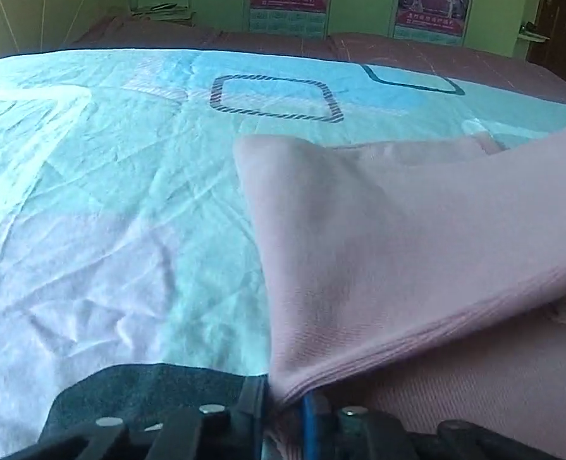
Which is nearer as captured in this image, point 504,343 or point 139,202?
point 504,343

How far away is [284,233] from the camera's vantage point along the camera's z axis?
0.205m

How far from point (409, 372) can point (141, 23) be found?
187.3 cm

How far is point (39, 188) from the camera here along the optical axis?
0.244m

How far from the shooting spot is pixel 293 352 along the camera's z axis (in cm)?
15.2

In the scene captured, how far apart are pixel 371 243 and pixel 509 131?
0.917 feet

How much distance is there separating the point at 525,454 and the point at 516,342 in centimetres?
10.7

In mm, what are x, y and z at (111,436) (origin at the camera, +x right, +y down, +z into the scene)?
(-34, 40, 82)

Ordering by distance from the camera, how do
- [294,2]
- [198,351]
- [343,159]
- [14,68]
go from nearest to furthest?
[198,351] < [343,159] < [14,68] < [294,2]

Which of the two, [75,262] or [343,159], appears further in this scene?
[343,159]

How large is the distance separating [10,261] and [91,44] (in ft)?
4.760

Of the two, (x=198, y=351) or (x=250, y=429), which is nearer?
(x=250, y=429)

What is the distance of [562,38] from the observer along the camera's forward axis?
269.8 cm

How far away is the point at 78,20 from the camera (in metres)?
1.446

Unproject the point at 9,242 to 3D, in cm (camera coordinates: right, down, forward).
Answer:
(-13.3, 0.3, 20.3)

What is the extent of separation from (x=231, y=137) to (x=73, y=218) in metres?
0.129

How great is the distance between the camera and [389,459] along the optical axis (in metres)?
0.075

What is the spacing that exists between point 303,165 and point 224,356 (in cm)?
12.3

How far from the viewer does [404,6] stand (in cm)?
222.3

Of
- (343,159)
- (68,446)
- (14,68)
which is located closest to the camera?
(68,446)

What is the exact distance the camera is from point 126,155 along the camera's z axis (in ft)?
0.931

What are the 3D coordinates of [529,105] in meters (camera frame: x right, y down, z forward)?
(0.284, -0.151, 0.483)

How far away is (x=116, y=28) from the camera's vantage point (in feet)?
5.270
